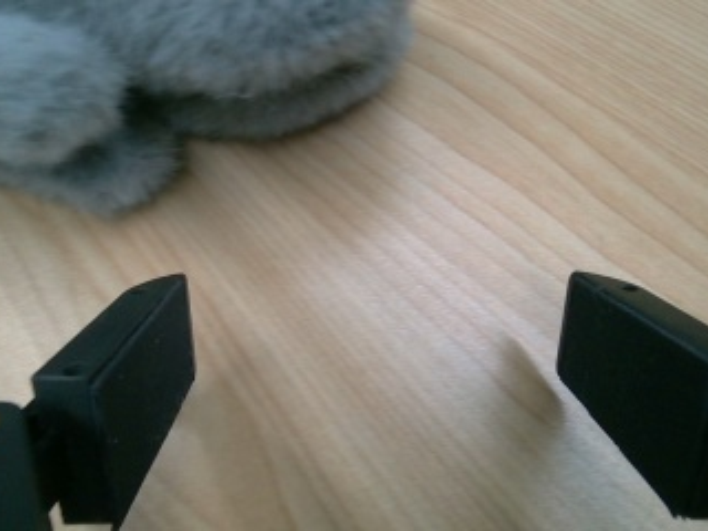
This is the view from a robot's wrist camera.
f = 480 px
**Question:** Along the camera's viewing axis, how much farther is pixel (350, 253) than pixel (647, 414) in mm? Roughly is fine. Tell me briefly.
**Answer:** Pixel (350, 253) sits 50 millimetres further back.

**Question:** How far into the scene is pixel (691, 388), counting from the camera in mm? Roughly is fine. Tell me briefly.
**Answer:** Depth: 64 millimetres.

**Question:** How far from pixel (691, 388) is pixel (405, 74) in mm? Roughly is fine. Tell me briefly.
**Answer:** I'd say 118 millimetres.

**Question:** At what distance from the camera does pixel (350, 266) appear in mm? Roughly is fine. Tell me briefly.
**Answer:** Roughly 120 millimetres.

